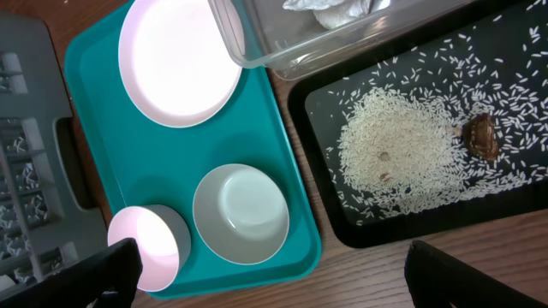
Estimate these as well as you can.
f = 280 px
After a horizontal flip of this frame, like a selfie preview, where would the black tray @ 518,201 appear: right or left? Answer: Left
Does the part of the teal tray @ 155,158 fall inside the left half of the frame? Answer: Yes
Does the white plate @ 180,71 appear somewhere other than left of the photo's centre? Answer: No
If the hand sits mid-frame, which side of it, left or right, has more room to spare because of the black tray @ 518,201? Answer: Left
